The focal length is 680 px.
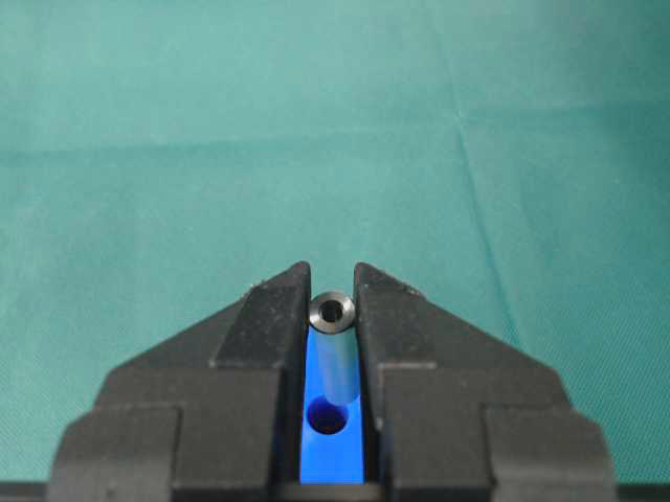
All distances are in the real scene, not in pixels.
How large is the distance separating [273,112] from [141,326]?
0.133 m

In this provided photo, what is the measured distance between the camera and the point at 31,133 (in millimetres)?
342

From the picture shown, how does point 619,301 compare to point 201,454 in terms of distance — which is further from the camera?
point 619,301

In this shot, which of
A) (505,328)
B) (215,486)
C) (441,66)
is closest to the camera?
(215,486)

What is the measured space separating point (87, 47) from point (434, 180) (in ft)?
0.677

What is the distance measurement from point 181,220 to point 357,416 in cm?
14.1

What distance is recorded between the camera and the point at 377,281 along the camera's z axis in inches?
5.36

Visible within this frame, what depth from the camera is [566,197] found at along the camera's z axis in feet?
1.064

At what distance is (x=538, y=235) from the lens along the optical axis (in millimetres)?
312

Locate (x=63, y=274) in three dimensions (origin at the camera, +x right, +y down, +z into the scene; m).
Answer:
(-0.117, 0.006, 0.298)

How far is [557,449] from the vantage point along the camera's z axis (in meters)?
0.080

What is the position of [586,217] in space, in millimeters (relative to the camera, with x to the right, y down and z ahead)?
(120, -21, 318)

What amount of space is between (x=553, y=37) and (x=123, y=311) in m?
0.278

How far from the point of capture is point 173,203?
0.320 meters

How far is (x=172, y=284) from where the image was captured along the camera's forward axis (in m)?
0.296

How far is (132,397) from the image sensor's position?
8.5 centimetres

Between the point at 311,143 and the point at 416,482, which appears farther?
the point at 311,143

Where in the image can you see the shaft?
[335,357]
